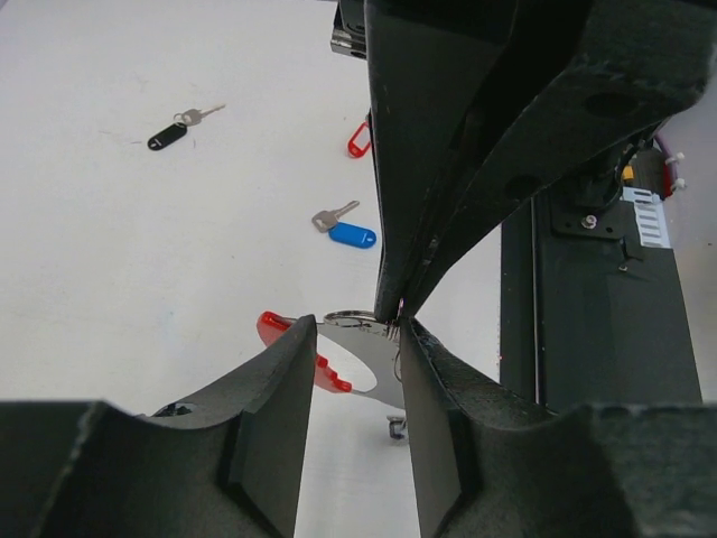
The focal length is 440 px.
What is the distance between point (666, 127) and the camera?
1.635 ft

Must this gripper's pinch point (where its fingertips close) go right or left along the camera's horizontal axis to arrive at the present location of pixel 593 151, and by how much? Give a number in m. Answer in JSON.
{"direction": "right", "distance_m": 0.049}

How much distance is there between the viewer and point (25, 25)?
59.5 centimetres

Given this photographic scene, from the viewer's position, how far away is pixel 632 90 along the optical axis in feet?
0.23

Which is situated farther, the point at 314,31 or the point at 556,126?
the point at 314,31

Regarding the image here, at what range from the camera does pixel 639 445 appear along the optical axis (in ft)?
0.10

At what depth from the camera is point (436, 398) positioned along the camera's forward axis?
8.5 cm

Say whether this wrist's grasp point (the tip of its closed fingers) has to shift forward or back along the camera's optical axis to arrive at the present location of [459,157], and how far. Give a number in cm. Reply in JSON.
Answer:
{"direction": "back", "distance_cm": 4.8}

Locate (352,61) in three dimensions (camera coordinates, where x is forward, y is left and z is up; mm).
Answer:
(557, 11, 274)

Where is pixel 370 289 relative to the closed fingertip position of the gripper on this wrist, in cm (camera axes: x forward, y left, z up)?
(26.4, -1.0, 0.4)

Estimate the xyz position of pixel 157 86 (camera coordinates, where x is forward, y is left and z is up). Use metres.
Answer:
(0.541, 0.253, 0.235)

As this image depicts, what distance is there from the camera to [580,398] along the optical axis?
363 mm

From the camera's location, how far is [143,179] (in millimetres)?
475

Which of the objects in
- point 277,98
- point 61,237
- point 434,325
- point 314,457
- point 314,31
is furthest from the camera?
point 314,31

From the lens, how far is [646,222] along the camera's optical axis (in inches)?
17.39

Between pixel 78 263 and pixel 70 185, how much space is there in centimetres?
10.4

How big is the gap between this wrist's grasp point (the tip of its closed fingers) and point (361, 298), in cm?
26.0

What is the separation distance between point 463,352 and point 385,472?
0.12 metres

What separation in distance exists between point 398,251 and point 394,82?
2.30 inches

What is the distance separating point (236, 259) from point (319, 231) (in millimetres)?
86

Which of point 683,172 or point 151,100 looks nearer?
point 683,172

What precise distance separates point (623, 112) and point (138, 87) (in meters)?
0.60

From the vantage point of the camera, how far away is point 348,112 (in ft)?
1.70

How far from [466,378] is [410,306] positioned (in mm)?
64

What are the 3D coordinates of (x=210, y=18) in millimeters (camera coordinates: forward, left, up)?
(601, 208, 355)

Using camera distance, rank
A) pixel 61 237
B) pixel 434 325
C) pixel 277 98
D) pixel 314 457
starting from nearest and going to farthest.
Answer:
1. pixel 314 457
2. pixel 434 325
3. pixel 61 237
4. pixel 277 98

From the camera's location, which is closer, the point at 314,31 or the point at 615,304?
the point at 615,304
